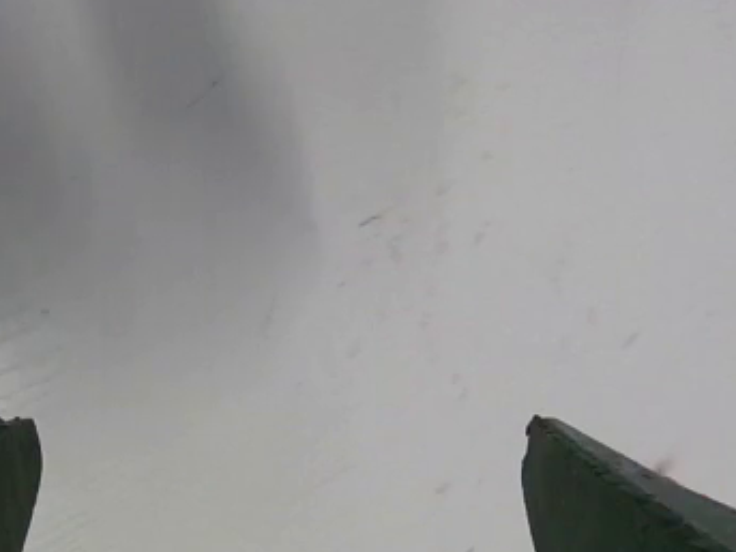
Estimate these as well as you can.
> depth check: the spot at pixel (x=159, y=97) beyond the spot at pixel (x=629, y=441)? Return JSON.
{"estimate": false}
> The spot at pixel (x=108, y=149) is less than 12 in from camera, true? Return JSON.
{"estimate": true}
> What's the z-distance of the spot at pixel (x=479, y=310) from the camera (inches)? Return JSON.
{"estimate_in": 9.7}
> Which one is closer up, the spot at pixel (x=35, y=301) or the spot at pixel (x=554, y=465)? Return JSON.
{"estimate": "spot at pixel (x=554, y=465)"}
